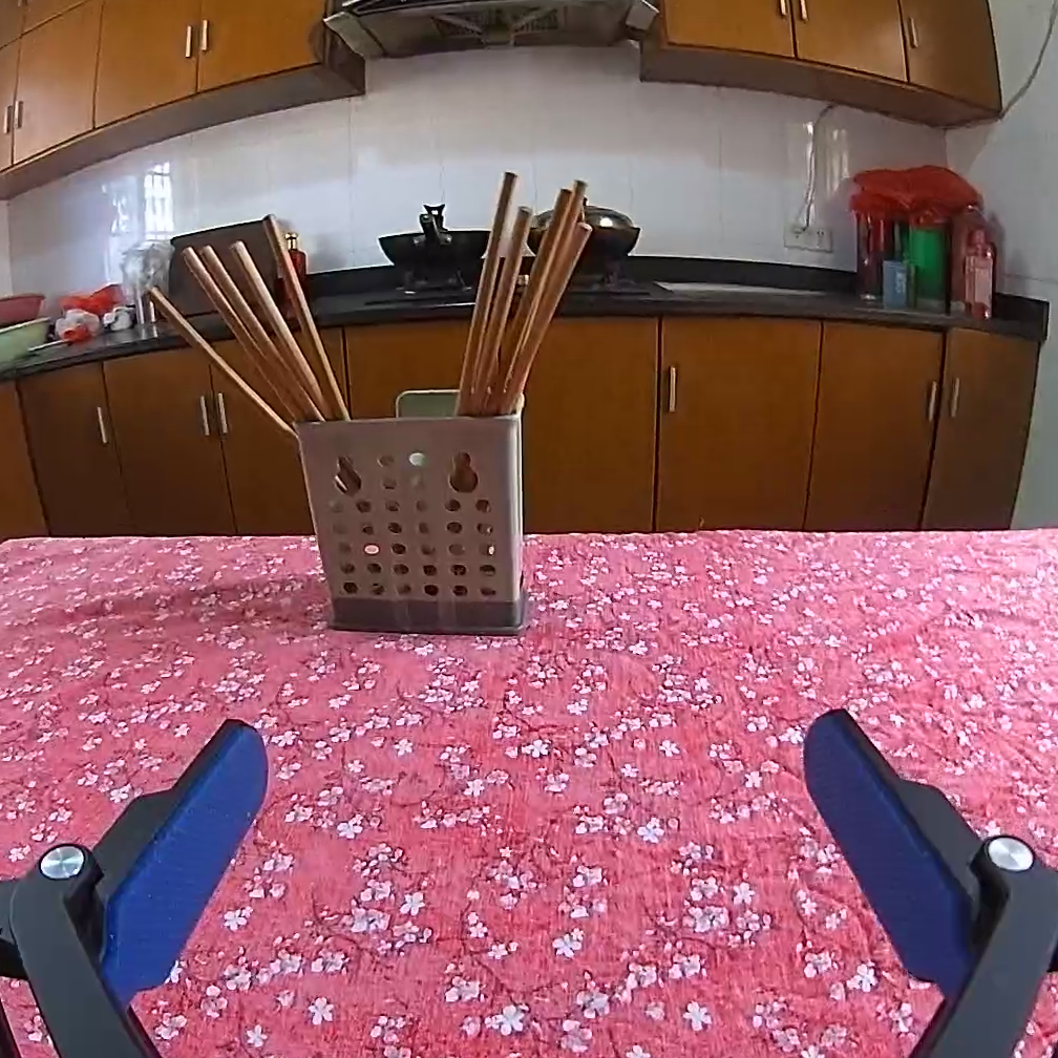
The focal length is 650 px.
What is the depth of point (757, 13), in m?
1.255
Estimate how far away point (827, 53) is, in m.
1.290
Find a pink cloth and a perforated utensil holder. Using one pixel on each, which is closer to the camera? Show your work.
Pink cloth: pixel (535, 935), depth ≈ 21.0 cm
Perforated utensil holder: pixel (413, 494), depth ≈ 37.0 cm
Compare the depths: 21.0 < 37.0
Closer to the camera: pink cloth
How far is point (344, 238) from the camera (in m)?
1.876
